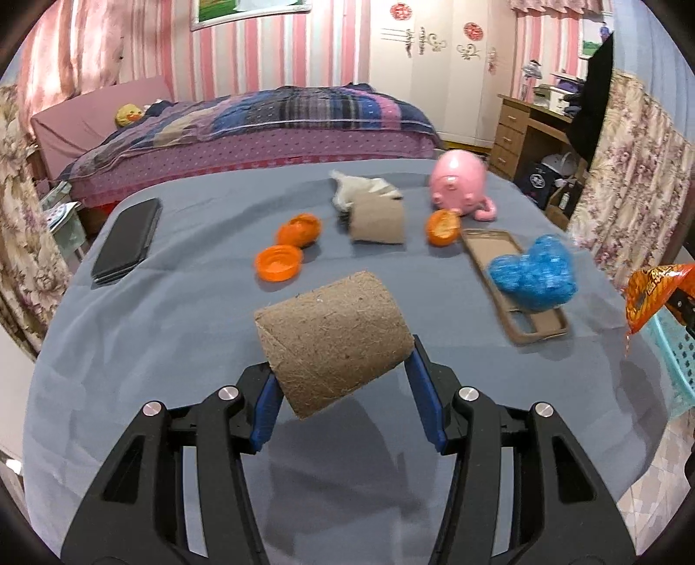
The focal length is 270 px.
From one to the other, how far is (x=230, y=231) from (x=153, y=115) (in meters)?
2.486

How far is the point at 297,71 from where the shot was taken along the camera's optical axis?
225.4 centimetres

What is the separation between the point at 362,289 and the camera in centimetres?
10.8

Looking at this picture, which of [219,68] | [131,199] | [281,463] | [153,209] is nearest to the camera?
[281,463]

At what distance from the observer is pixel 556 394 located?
0.143 metres

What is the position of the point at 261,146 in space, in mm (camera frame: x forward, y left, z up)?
(1019, 368, 558)

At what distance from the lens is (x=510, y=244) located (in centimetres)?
27.3

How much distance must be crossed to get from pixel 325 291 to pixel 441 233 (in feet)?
0.620

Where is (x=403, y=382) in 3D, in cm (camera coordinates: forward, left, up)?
(16.1, -3.6, -6.8)

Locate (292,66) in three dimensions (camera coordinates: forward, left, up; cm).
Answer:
(220.0, 59.1, 227.0)

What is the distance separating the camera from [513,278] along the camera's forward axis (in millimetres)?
198

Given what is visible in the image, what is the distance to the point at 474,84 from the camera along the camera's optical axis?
77.21 inches

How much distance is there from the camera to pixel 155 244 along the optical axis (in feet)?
0.847

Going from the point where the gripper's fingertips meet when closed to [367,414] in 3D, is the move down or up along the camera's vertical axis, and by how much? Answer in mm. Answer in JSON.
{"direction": "down", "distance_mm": 47}

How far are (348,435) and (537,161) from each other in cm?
236.2

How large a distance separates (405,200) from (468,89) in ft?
8.796

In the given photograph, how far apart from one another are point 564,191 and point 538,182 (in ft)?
0.857

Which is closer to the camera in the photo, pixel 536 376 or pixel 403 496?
pixel 403 496

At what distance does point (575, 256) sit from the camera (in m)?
0.267

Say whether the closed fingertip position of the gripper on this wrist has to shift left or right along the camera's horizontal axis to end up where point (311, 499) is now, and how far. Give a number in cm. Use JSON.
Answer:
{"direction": "left", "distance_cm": 1.9}

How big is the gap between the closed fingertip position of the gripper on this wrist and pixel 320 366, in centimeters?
4.2

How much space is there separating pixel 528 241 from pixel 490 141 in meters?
2.882

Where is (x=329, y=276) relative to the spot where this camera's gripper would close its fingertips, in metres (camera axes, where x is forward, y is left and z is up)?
(0.102, 0.015, 0.035)

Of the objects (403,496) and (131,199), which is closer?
(403,496)

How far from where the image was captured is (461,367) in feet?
0.549

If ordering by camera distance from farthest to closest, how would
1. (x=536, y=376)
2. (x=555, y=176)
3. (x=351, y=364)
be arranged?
(x=555, y=176) > (x=536, y=376) > (x=351, y=364)

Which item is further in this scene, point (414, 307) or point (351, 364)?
point (414, 307)
